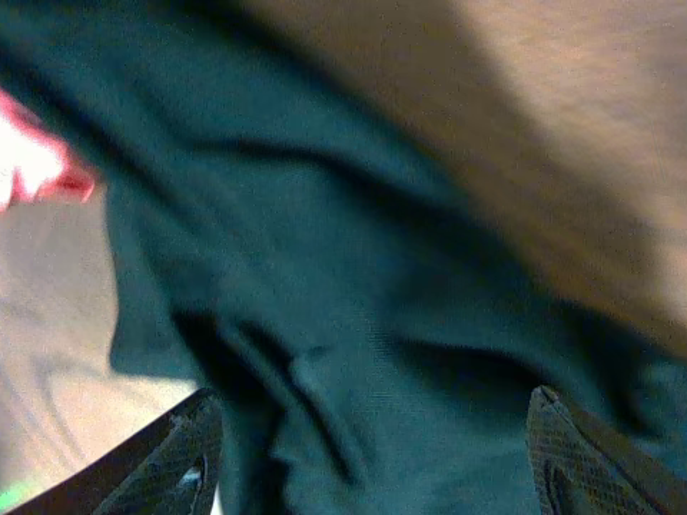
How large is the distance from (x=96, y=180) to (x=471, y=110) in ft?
0.84

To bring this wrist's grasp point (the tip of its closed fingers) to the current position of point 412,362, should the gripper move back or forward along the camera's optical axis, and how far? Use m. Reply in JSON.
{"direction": "forward", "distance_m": 0.134}

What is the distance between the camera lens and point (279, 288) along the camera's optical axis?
0.27m

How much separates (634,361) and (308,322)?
163mm

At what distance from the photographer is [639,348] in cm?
20.4

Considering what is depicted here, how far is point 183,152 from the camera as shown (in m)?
0.30

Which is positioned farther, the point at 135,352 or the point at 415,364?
the point at 135,352

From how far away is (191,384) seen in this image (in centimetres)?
29.8

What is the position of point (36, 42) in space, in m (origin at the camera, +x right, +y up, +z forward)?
(-0.218, 0.154, 0.342)

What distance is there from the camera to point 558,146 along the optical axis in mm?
217

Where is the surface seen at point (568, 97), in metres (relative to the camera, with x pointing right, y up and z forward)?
(0.108, 0.076, 0.214)

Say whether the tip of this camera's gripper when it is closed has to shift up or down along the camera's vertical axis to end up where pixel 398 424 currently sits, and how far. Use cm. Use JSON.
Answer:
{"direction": "down", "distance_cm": 4.9}

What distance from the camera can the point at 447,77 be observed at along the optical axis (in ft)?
0.78

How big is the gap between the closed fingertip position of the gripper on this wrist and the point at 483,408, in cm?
14.1

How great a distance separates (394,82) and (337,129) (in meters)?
0.04

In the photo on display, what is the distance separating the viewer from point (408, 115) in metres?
0.24

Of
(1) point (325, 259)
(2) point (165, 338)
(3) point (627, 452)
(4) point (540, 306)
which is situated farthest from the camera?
(2) point (165, 338)

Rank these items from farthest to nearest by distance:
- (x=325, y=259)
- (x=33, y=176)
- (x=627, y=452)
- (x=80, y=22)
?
(x=33, y=176)
(x=80, y=22)
(x=325, y=259)
(x=627, y=452)

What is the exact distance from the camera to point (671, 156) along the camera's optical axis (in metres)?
0.20

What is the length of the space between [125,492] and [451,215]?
0.20 m

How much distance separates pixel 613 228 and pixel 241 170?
0.20 m

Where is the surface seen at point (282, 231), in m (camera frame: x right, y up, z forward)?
(-0.034, 0.015, 0.265)

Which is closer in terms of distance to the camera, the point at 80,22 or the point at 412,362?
the point at 412,362

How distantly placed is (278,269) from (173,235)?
78 millimetres

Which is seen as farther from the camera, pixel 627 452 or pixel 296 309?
pixel 296 309

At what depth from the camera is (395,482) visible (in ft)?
0.78

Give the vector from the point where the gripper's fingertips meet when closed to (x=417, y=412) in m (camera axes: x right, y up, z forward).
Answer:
(0.030, -0.041, 0.130)
